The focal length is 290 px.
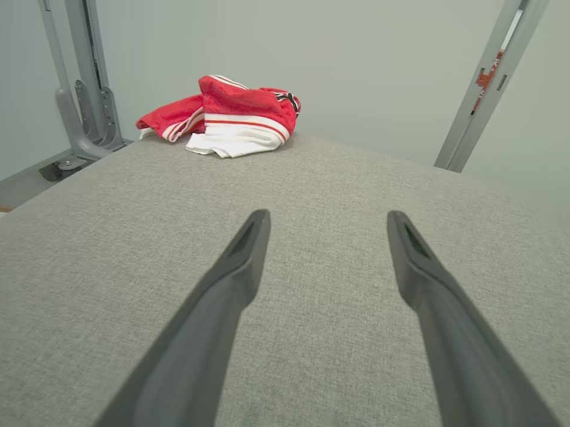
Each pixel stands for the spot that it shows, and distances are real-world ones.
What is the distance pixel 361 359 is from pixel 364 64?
655 mm

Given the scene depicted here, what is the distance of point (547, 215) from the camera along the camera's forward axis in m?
0.351

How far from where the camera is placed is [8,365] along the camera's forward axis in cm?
18.0

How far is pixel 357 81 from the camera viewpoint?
675 mm

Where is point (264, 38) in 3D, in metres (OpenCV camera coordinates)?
(-0.049, -0.420, 0.687)

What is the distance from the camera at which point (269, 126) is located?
39.0 cm

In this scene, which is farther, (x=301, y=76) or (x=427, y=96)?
(x=301, y=76)

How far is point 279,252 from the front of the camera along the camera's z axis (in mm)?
251

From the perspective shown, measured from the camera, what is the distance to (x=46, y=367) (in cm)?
18.0

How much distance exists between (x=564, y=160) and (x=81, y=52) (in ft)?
4.189

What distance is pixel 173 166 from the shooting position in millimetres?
348

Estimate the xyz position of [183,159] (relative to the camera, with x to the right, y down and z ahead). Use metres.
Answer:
(-0.122, -0.066, 0.364)

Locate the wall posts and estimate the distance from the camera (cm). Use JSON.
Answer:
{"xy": [477, 101], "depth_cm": 61.8}

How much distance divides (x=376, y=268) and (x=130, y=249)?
201 mm

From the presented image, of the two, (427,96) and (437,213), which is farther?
(427,96)

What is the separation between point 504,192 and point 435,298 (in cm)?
44.1

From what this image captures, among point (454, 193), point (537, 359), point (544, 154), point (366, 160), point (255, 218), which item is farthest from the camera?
point (544, 154)

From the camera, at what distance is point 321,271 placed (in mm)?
238
